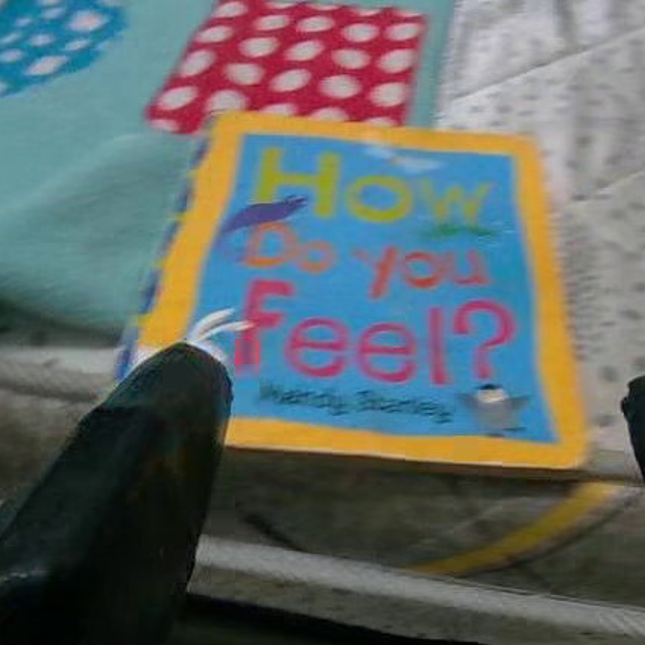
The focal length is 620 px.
The real-world width of the book is close to 16.9 cm.
In this image, the depth of the book is roughly 25.8 cm.
